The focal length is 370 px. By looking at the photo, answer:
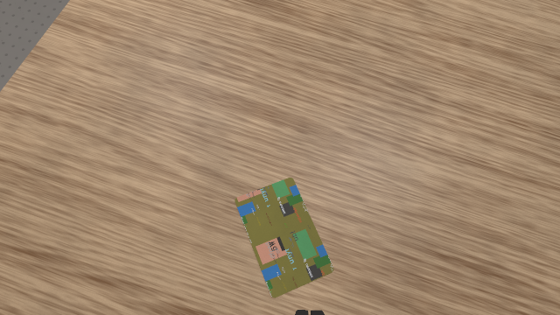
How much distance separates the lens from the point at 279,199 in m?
0.315

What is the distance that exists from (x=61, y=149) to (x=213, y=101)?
0.138m

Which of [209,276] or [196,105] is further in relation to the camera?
[196,105]

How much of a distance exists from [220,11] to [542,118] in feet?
1.114

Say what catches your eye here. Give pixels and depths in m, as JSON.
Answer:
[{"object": "card", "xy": [283, 237], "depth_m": 0.302}]

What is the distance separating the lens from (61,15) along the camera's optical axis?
0.379m

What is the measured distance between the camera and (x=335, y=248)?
302 millimetres

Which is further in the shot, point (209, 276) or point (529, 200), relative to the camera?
point (529, 200)

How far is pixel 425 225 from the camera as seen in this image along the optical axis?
31.4 centimetres

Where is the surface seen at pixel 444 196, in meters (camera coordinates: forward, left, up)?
(0.325, -0.144, -0.034)

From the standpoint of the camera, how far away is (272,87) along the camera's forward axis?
35.8cm

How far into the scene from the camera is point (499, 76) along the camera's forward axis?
1.241 feet

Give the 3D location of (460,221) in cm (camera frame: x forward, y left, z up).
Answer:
(31.7, -15.4, -5.5)

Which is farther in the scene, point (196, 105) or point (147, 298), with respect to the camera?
point (196, 105)

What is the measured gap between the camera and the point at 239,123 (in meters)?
0.342

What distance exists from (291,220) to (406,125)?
14.4 cm

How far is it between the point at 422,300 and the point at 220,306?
0.515 ft

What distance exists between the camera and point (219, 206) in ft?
1.018
